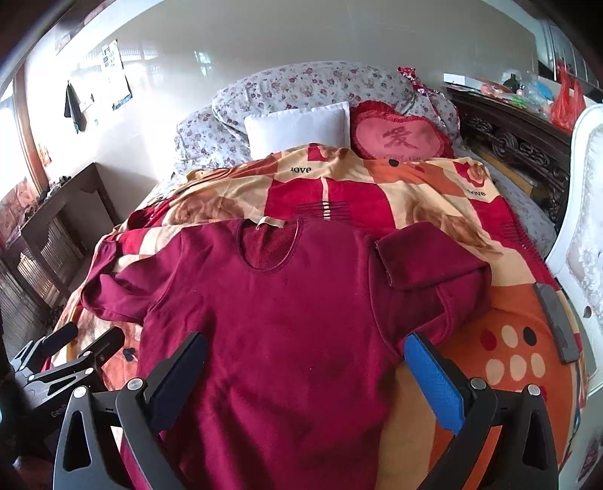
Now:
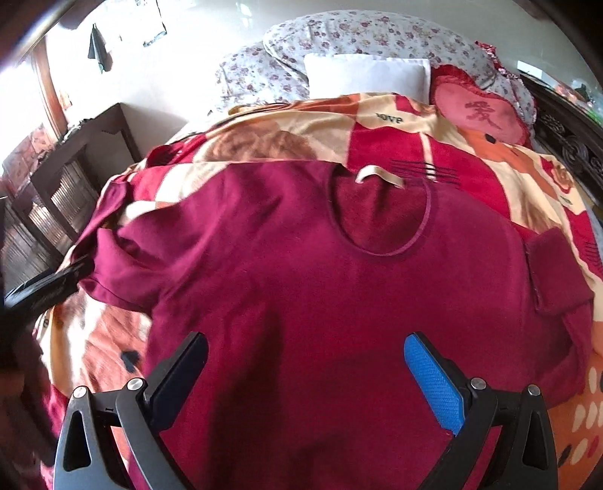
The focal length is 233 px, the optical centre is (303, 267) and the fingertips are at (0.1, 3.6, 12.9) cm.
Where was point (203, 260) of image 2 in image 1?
[172, 287]
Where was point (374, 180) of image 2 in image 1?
[264, 226]
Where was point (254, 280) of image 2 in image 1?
[200, 295]
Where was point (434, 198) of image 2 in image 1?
[300, 229]
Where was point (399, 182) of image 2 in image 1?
[281, 224]
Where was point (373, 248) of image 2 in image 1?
[261, 267]
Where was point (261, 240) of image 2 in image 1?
[203, 271]
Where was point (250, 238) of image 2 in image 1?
[197, 271]
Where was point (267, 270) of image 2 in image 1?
[207, 288]
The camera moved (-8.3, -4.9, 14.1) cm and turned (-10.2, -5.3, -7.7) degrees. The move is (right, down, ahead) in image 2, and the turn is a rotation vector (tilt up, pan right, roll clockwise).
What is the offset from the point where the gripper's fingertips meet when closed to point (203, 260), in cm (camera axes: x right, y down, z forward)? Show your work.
In image 1: (172, 287)
Lens distortion: significant, but it mostly cancels in the depth
With the camera's turn undone = (172, 287) rotated by (10.2, 5.3, 7.7) degrees = (200, 230)
Shift in y = 230 - 260 = -30 px
Pixels from centre = 230 - 267 = -37 px
Depth = (focal length * move down - pixels from centre * move ahead) / shift = (233 * (-4.9) - (-37) * 14.1) / (-30) = (-1141.7 - (-521.7)) / (-30) = -620 / (-30) = 20.7 cm
Right of the camera ~ -9.4 cm
Down from the camera ~ -0.7 cm
From the fingertips = (right, down, depth) - fingertips = (-9.4, -0.7, 20.7) - (0.1, 3.6, 12.9) = (-9.5, -4.3, 7.8) cm
Would the fingertips close on that exact spot? no
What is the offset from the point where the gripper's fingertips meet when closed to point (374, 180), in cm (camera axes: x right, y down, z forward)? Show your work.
In image 1: (264, 226)
Lens distortion: too large to triangulate
Depth by eye ~ 20.4 cm
Right of the camera ~ 6.8 cm
Down from the camera ~ -8.3 cm
From the fingertips = (right, down, depth) - fingertips = (6.8, -8.3, 20.4) - (0.1, 3.6, 12.9) = (6.7, -11.9, 7.5) cm
Would the fingertips close on that exact spot? no
